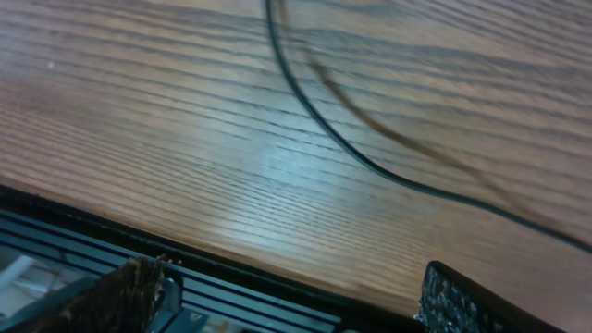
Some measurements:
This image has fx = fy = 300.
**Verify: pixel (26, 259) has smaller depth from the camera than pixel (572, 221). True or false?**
false

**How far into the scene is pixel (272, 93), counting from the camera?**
15.8 centimetres.

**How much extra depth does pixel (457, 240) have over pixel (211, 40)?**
It's 4.6 centimetres deeper.

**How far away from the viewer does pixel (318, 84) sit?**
About 15.1 centimetres from the camera.

